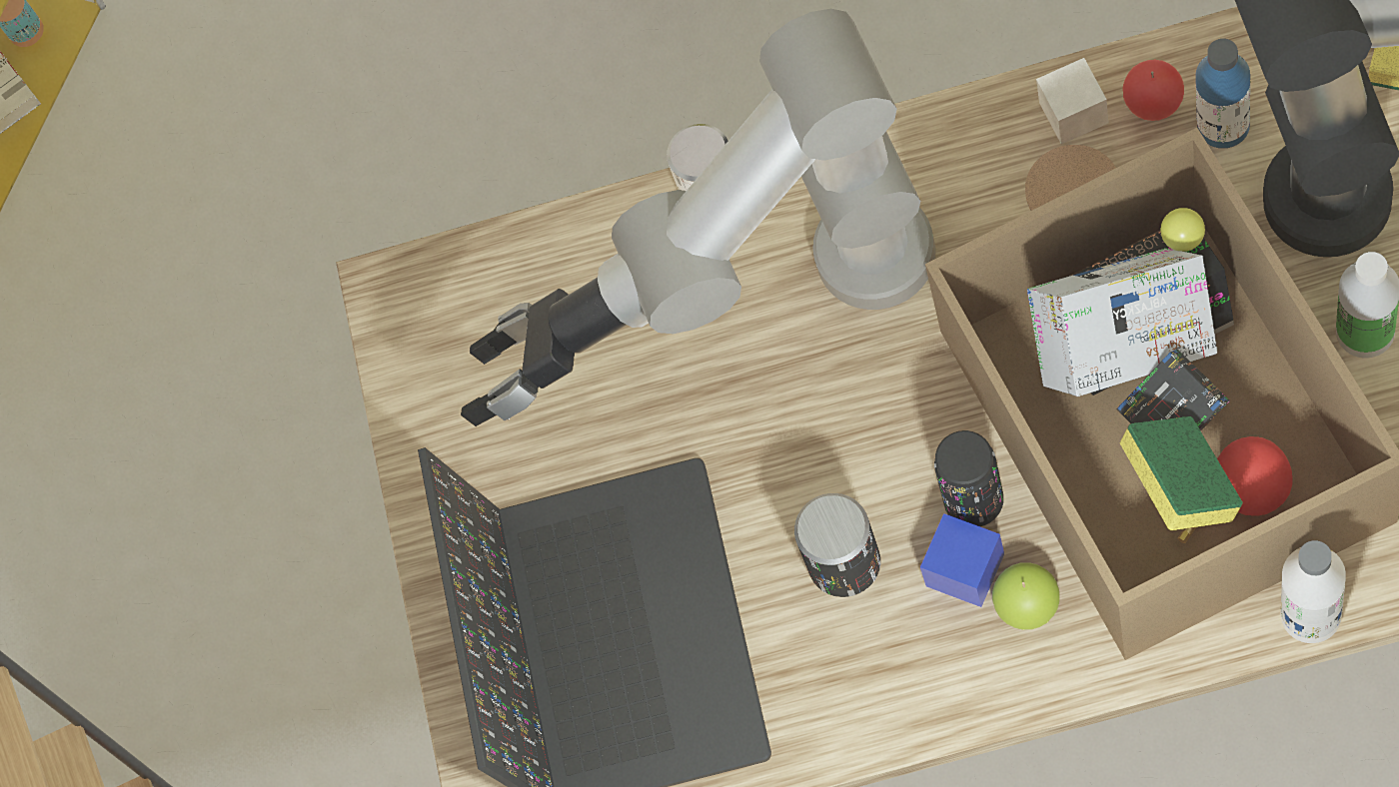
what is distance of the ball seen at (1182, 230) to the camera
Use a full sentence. The ball seen at (1182, 230) is at a depth of 296 centimeters.
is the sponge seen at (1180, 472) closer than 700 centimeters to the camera Yes.
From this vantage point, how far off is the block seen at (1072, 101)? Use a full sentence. The estimated depth of the block seen at (1072, 101) from the camera is 315 centimeters.
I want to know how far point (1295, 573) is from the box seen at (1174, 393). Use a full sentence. The direct distance between point (1295, 573) and the box seen at (1174, 393) works out to 22 centimeters.
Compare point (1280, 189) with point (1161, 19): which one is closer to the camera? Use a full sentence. Of point (1280, 189) and point (1161, 19), the shallower in depth is point (1280, 189).
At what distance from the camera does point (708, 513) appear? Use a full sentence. Looking through the camera, point (708, 513) is about 309 centimeters away.
